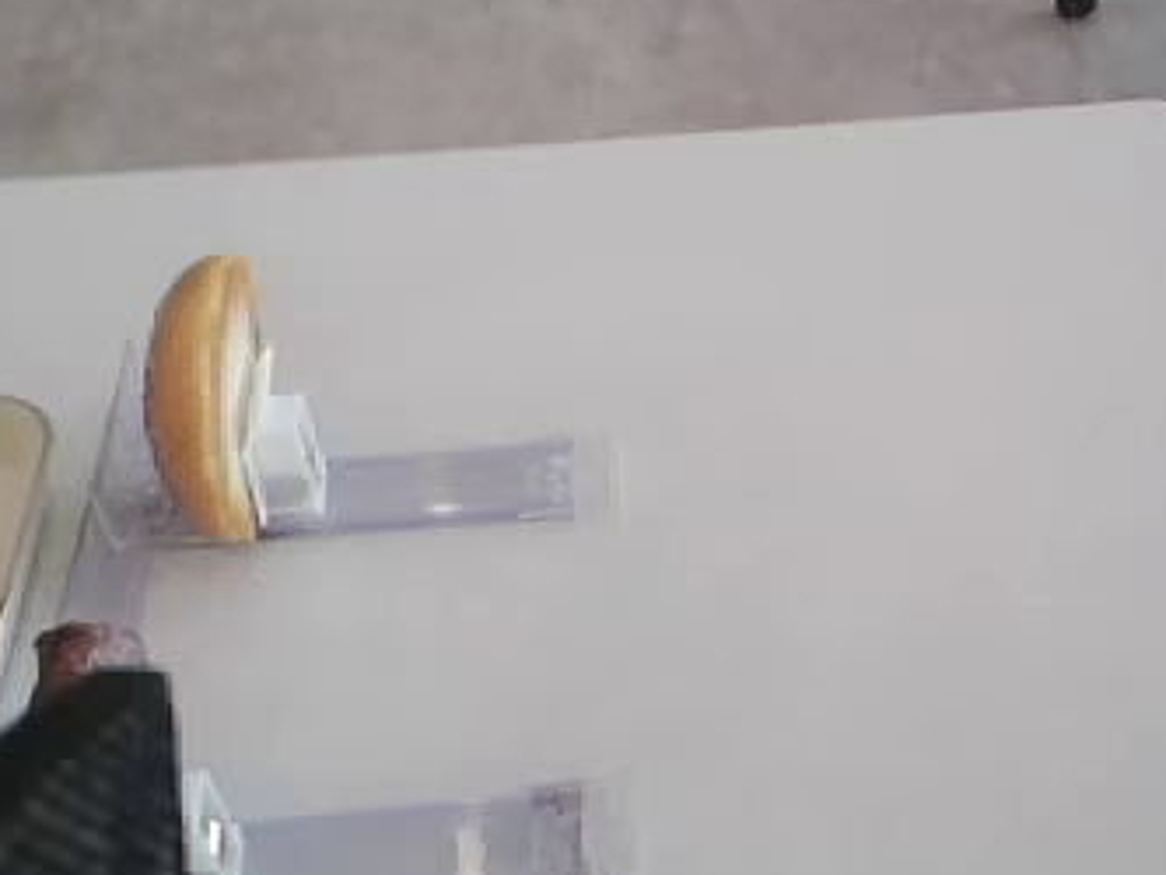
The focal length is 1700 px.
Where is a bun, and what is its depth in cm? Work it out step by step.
Pixel: (208, 323)
Edge pixels: (201, 260), (201, 533)
Size in the image = 533 - 260 = 273 px
Real size ≈ 8.8 cm
Depth = focal length · real size / size in the image = 1700 · 8.8 / 273 = 54.8 cm
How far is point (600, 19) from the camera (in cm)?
206.3
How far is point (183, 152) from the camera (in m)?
1.881
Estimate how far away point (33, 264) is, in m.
0.712
